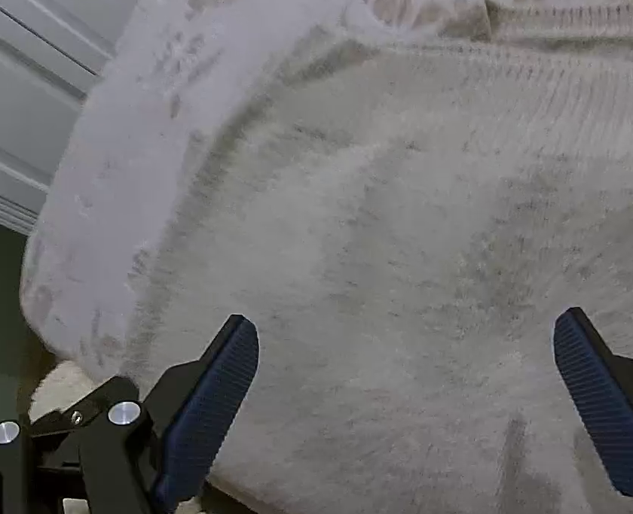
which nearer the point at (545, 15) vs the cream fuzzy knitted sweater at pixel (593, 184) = cream fuzzy knitted sweater at pixel (593, 184)
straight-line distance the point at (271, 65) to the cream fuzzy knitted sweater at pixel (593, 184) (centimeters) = 24.0
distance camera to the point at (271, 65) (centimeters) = 31.8
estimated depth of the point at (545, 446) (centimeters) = 16.3
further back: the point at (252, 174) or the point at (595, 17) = point at (252, 174)
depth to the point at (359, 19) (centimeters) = 29.6
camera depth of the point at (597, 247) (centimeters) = 16.3
